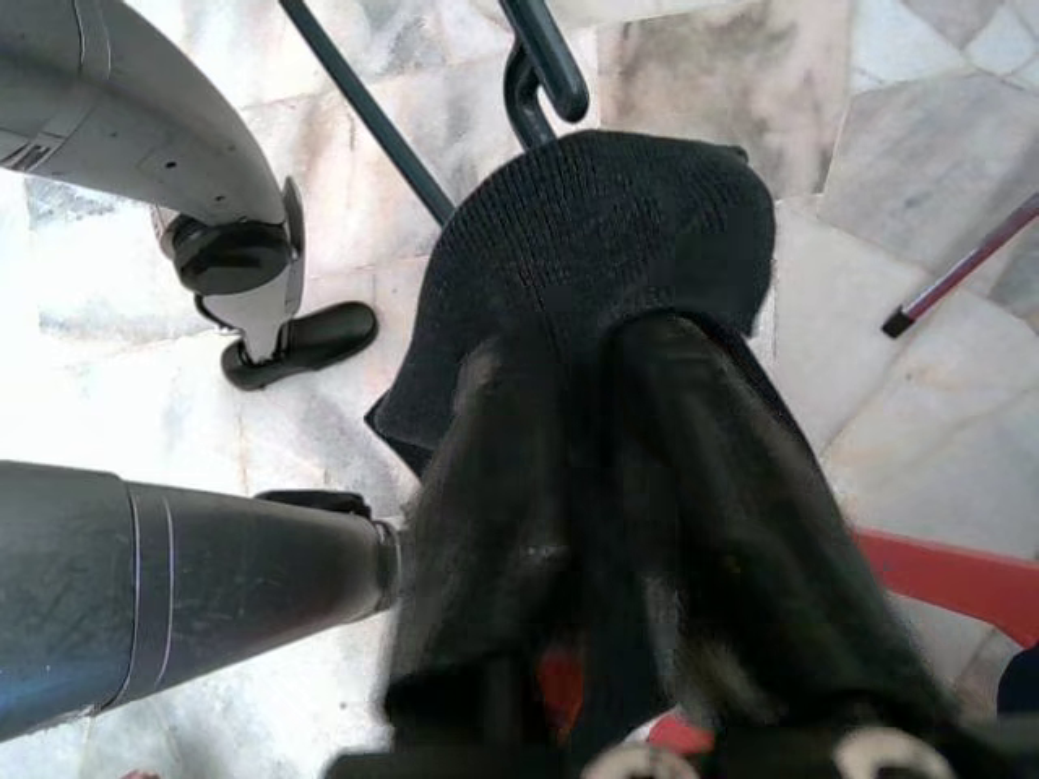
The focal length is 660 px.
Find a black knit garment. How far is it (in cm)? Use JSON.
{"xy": [601, 231], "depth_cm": 8.8}
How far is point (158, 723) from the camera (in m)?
0.68
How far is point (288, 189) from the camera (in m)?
0.47
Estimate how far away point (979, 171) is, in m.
0.81
